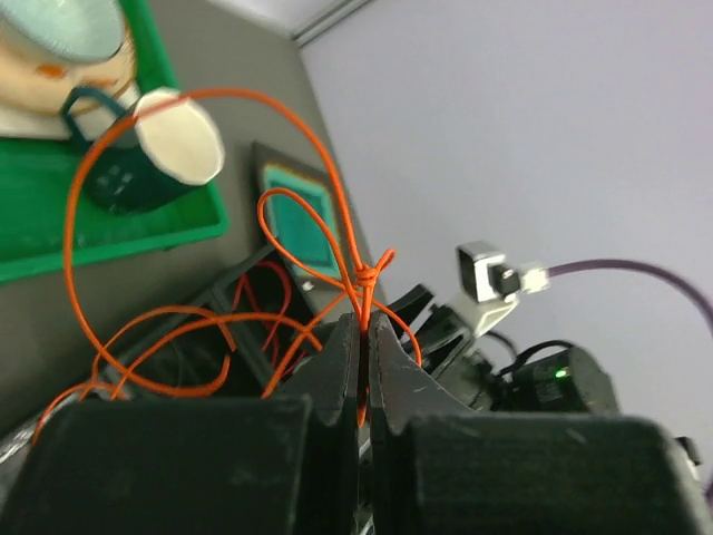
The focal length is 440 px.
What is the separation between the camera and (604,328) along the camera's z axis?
72.6cm

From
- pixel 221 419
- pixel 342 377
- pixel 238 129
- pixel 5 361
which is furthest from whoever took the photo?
pixel 238 129

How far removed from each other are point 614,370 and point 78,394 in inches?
29.94

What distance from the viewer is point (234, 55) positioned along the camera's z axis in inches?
25.92

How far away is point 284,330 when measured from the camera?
54.3 cm

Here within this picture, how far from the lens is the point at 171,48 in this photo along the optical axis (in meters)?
0.55

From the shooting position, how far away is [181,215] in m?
0.47

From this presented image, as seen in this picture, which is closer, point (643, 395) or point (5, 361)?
point (5, 361)

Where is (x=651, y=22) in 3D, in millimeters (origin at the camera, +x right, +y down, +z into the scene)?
(423, -359, 630)

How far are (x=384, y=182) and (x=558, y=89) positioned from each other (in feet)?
1.10

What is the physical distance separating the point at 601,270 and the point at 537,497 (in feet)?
2.57

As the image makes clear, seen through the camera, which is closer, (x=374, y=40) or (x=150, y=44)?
(x=150, y=44)

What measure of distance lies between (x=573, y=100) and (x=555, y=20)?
12.9cm

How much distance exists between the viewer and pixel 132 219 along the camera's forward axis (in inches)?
17.00

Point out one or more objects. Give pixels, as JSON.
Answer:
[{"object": "orange cable", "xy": [370, 271]}]

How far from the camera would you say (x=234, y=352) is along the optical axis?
0.41 metres

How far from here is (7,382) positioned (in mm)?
313

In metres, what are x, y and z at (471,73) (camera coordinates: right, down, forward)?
(0.190, -0.338, 0.750)
